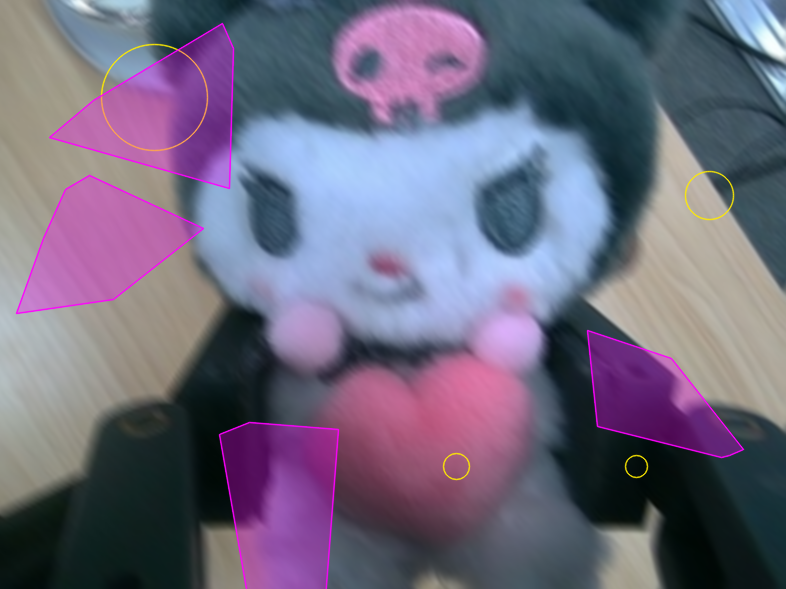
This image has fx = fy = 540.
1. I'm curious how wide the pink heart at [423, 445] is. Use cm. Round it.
3 centimeters
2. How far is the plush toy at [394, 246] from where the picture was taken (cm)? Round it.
7 centimeters
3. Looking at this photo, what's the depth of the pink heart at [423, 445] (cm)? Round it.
7 centimeters
